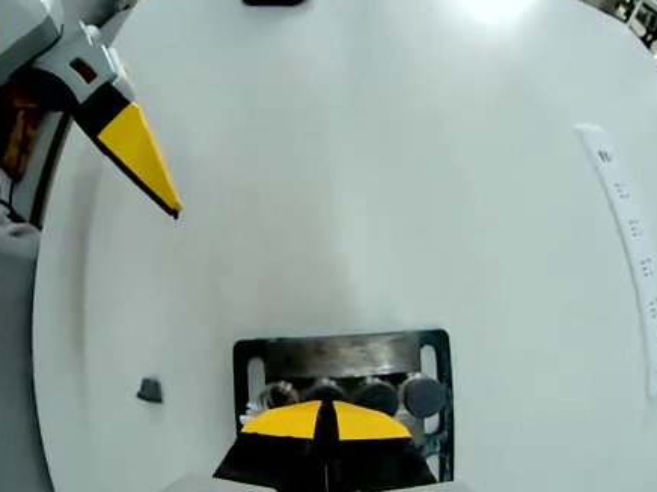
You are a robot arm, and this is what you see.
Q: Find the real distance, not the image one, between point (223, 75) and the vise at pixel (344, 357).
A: Close to 285 mm.
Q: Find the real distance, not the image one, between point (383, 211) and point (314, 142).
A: Close to 80 mm.
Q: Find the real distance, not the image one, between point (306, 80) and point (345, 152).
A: Close to 94 mm.
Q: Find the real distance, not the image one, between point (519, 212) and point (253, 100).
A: Close to 249 mm.
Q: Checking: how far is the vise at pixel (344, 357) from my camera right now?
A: Close to 151 mm.
